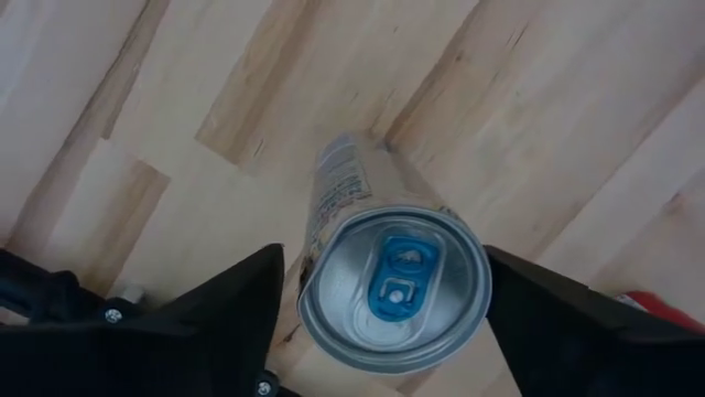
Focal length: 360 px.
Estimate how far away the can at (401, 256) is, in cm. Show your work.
Actual size ~ 4.9 cm
Opposite edges: (307, 243), (490, 270)
Size in pixels = sqrt((490 - 307)**2 + (270 - 243)**2) = 185 px
Distance = focal length * actual size / size in pixels = 360 * 4.9 / 185 = 9.5 cm
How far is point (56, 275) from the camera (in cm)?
23.2
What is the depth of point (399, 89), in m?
0.208
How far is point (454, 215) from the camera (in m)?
0.089
